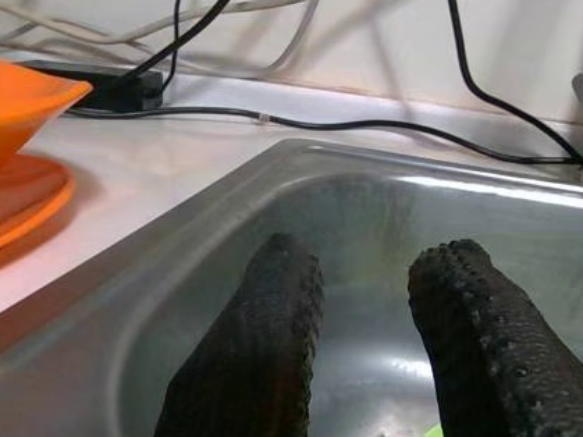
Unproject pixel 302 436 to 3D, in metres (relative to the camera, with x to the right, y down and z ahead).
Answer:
(0.001, 0.025, 0.064)

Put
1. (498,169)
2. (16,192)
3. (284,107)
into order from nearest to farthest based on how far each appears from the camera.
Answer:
(16,192) < (498,169) < (284,107)

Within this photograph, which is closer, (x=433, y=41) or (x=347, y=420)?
(x=347, y=420)

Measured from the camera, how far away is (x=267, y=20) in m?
0.517

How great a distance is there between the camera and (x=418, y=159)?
436 mm

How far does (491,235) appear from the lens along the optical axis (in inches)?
16.29

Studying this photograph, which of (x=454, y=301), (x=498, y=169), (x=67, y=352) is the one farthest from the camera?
(x=498, y=169)

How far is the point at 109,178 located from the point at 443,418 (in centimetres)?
30.2

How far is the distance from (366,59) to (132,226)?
310 millimetres

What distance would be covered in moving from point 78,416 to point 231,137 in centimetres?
33.8

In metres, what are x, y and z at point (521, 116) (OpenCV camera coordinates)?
(0.187, -0.083, 0.436)

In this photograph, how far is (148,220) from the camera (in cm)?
29.2

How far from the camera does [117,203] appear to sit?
1.017ft

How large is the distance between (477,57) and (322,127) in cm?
15.3

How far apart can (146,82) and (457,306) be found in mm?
484

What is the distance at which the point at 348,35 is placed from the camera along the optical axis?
0.507 metres

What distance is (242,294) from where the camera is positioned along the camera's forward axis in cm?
8.2

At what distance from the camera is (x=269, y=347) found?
6.9 cm

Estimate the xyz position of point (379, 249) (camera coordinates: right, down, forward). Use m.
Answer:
(0.067, 0.024, 0.418)

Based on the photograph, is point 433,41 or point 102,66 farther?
point 102,66

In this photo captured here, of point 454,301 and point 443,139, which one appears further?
point 443,139

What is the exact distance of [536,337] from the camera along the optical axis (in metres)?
0.067

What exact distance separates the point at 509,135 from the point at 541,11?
0.107 metres
